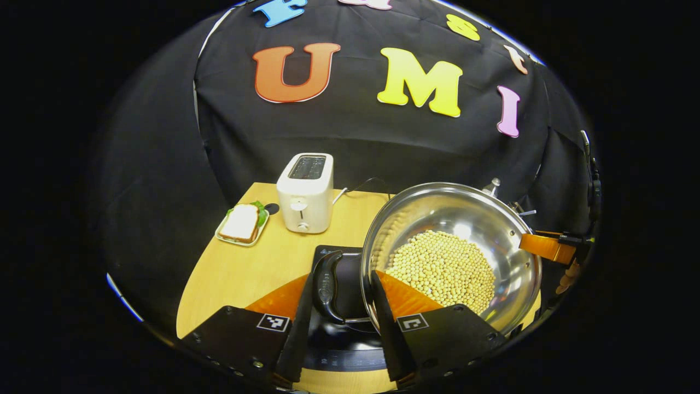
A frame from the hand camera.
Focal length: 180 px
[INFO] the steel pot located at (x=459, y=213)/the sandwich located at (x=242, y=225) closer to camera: the steel pot
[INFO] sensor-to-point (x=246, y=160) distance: 58.5 centimetres
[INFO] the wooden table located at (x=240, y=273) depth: 30.3 centimetres
